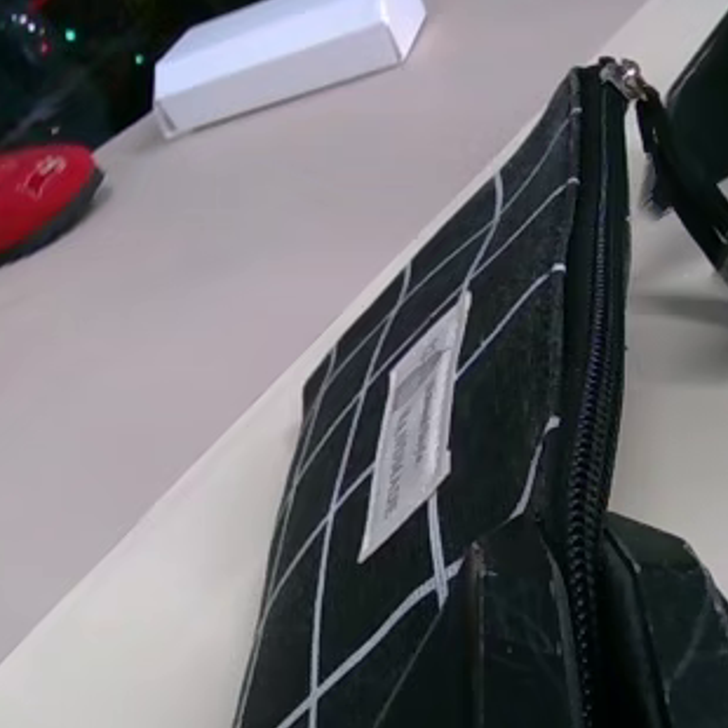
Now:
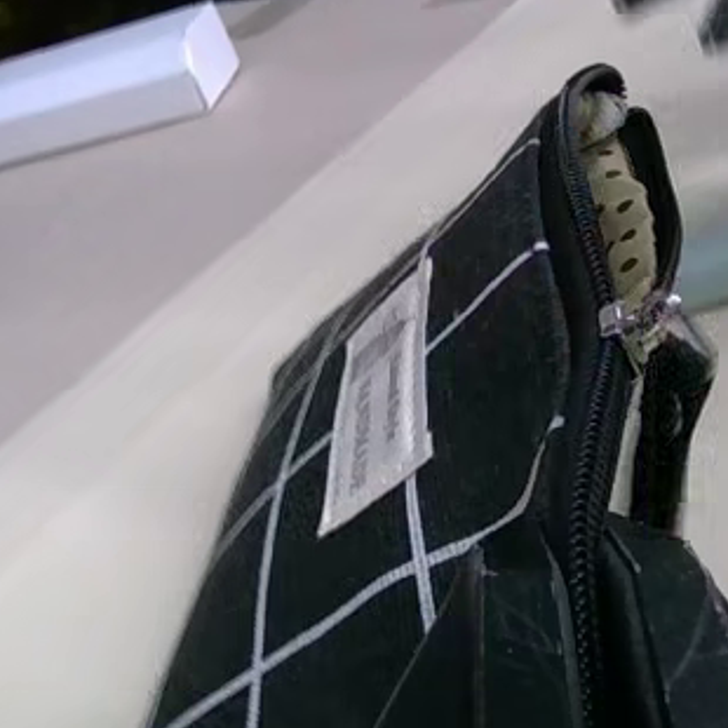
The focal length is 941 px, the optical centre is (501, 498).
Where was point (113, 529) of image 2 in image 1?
hidden
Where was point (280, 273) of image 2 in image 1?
hidden
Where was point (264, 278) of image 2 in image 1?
hidden
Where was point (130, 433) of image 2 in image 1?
hidden
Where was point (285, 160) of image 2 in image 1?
[481, 109]
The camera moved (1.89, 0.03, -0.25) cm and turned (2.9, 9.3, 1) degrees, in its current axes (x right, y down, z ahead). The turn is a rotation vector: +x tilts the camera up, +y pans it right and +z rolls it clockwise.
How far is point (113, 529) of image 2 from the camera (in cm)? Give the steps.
Same point in image 1: hidden, so can't triangulate
Depth ≈ 25.9 cm
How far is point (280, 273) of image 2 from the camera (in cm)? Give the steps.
Same point in image 1: hidden, so can't triangulate
Depth ≈ 36.2 cm
